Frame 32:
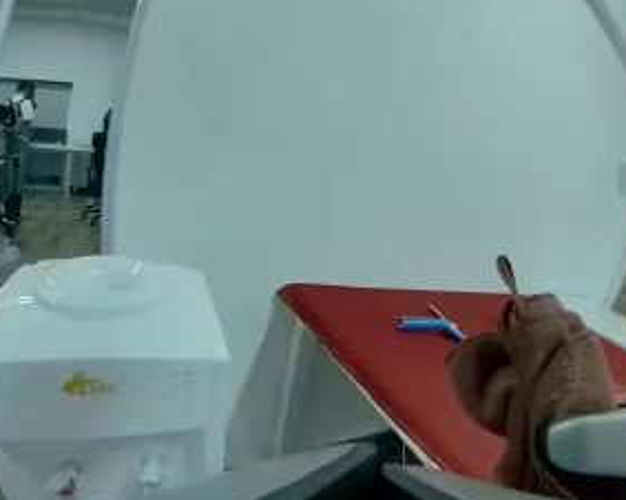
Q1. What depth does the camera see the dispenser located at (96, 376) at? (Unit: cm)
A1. 30.5 cm

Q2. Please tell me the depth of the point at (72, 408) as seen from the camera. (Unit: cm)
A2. 29.9 cm

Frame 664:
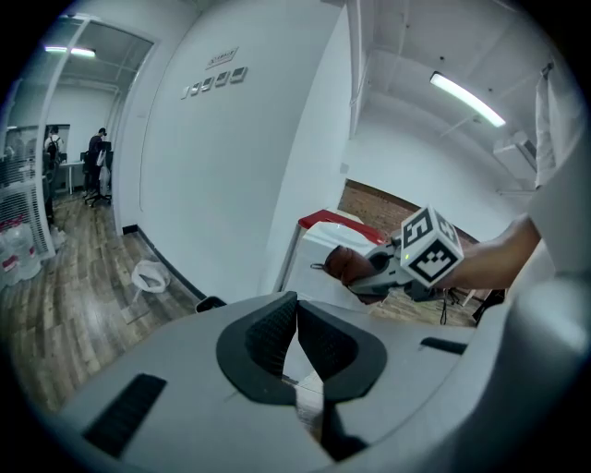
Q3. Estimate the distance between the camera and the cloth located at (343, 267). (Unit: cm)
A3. 24.6 cm

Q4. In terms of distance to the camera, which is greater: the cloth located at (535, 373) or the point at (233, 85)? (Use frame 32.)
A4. the point at (233, 85)

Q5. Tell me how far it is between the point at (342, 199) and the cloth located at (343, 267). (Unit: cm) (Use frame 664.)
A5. 278.8 cm

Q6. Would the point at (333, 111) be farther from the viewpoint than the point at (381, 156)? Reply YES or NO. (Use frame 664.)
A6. NO

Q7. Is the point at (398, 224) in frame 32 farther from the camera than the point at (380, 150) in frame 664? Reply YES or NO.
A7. NO

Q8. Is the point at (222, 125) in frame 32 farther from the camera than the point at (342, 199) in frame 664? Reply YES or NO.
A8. NO

